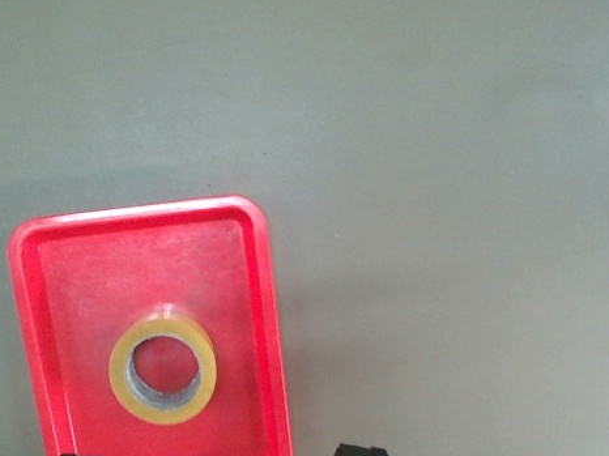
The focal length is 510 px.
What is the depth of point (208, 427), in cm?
58.6
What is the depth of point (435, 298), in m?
0.58
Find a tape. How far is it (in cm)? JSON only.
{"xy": [150, 404], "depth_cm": 53.6}
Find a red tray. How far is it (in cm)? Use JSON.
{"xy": [92, 272], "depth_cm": 54.7}
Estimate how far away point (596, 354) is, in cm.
61.3
